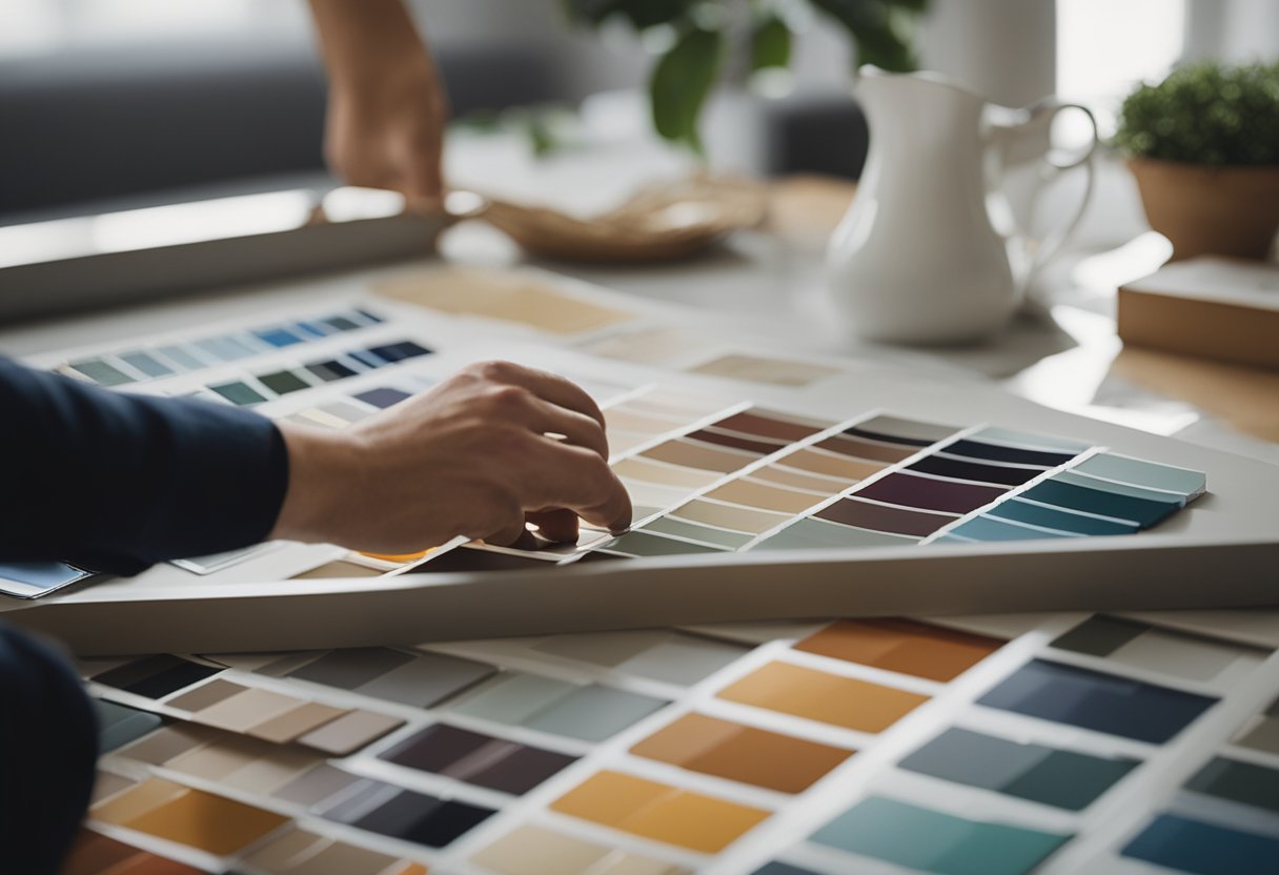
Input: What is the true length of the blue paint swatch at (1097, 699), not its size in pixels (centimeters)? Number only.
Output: 8.9
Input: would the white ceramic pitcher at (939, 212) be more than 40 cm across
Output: no
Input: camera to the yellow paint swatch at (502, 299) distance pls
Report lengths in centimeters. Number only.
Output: 138.5
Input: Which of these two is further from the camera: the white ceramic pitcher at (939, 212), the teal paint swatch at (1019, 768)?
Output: white ceramic pitcher
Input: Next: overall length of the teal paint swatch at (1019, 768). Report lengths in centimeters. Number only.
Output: 8.8
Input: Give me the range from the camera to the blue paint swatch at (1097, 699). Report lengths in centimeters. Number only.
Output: 82.7
